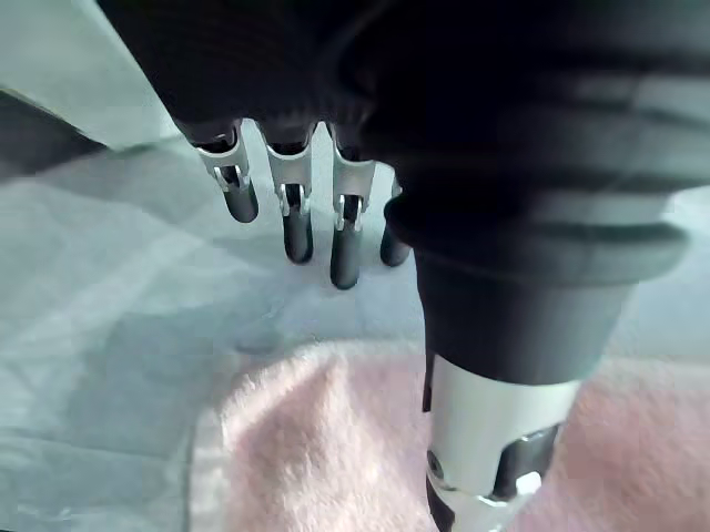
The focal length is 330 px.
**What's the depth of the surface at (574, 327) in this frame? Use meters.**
The surface at (574, 327) sits about 0.052 meters away.

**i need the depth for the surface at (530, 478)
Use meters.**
Roughly 0.066 meters from the viewpoint.

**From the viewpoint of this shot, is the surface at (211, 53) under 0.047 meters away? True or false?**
False.

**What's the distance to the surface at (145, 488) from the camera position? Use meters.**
I'd estimate 0.134 meters.

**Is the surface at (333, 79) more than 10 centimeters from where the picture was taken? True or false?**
False.

